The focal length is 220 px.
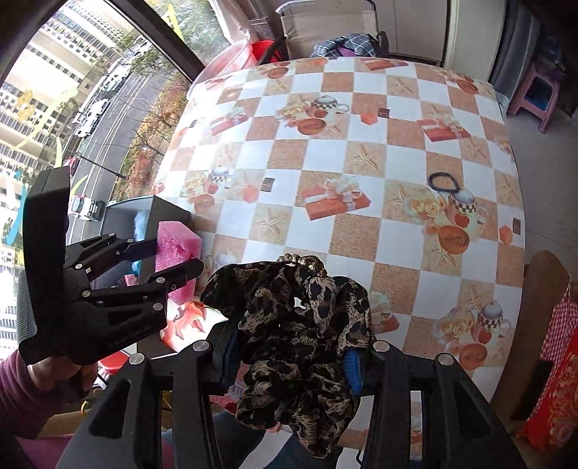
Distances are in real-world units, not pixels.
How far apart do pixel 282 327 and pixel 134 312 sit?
0.336 feet

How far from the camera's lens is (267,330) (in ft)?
0.299

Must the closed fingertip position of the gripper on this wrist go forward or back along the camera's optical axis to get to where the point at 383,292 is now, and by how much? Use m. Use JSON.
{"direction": "forward", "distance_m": 0.149}

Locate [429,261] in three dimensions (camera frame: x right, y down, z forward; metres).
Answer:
(0.190, 0.021, 0.265)

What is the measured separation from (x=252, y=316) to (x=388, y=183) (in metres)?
0.293

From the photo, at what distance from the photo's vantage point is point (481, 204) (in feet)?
0.809

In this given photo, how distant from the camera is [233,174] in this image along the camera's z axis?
1.282 ft

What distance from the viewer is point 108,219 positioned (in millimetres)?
382

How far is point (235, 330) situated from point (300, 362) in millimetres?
30

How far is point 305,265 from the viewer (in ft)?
0.346

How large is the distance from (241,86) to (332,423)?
60.9 centimetres

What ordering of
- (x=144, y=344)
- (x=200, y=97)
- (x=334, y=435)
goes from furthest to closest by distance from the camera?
(x=200, y=97) > (x=144, y=344) > (x=334, y=435)

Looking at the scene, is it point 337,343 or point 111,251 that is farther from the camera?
point 111,251

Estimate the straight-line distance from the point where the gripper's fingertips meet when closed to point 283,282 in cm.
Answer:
3.2

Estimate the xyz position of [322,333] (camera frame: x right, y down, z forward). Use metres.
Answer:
(0.013, 0.037, 0.090)

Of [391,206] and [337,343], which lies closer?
[337,343]

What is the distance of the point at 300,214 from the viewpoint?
1.101 ft

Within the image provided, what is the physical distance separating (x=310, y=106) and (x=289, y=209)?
21.7 cm

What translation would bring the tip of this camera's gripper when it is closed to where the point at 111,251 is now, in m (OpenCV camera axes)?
(-0.166, -0.032, 0.027)

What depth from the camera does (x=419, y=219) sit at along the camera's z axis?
0.915 feet

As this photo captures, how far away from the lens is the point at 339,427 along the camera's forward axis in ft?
0.217

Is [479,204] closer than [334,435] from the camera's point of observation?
No

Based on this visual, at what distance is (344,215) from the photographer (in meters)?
0.315

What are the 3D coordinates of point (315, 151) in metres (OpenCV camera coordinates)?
(0.041, -0.159, 0.347)

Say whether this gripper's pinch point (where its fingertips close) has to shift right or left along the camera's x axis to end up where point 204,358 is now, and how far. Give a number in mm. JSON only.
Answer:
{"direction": "left", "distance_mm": 34}

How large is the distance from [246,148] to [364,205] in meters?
0.246

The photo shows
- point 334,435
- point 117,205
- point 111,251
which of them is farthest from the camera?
point 117,205
